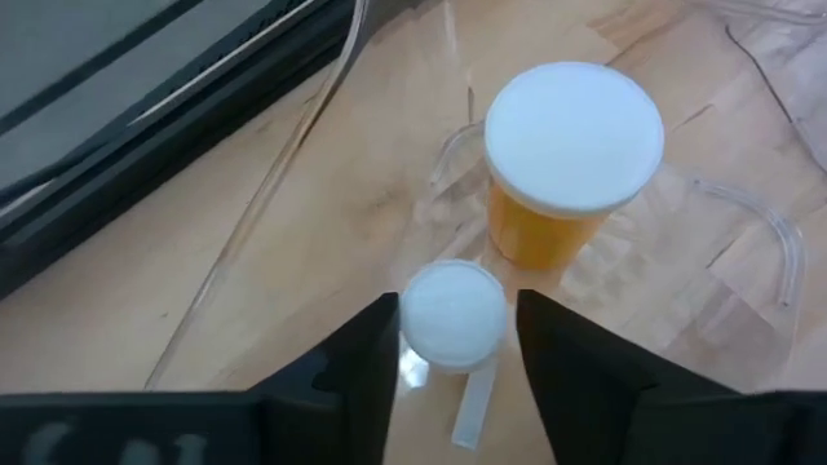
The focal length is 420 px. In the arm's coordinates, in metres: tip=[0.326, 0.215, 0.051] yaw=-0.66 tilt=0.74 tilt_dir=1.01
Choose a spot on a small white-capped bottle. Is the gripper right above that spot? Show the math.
Small white-capped bottle: pixel (452, 314)
Going straight down, the gripper lands at: (455, 310)
Error right in the image ≈ -0.001 m
Error up in the image ≈ -0.002 m
Image right, in the arm's axes = (cos(yaw), sin(yaw)) = (cos(-0.66), sin(-0.66)) = (0.790, -0.613)
Image up, in the arm's axes = (-sin(yaw), cos(yaw)) = (0.613, 0.790)
Move = error right × image right + error up × image up = -0.001 × (0.790, -0.613) + (-0.002) × (0.613, 0.790) = (-0.002, -0.001) m
Goal = tip + move = (0.326, 0.215) + (-0.002, -0.001) = (0.324, 0.214) m
Length of the move = √((-0.002)² + (-0.001)²) = 0.002 m
Lined up (within 0.02 m)? 0.002 < 0.02, so yes
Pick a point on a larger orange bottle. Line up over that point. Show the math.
Larger orange bottle: pixel (569, 163)
Going straight down, the gripper lands at: (455, 310)
Error right in the image ≈ 0.031 m
Error up in the image ≈ 0.035 m
Image right, in the arm's axes = (cos(yaw), sin(yaw)) = (cos(-0.66), sin(-0.66)) = (0.790, -0.613)
Image up, in the arm's axes = (-sin(yaw), cos(yaw)) = (0.613, 0.790)
Move = error right × image right + error up × image up = 0.031 × (0.790, -0.613) + 0.035 × (0.613, 0.790) = (0.046, 0.009) m
Goal = tip + move = (0.326, 0.215) + (0.046, 0.009) = (0.372, 0.224) m
Length of the move = √(0.046² + 0.009²) = 0.047 m
Lined up already (within 0.02 m)? 0.047 ≥ 0.02, so no
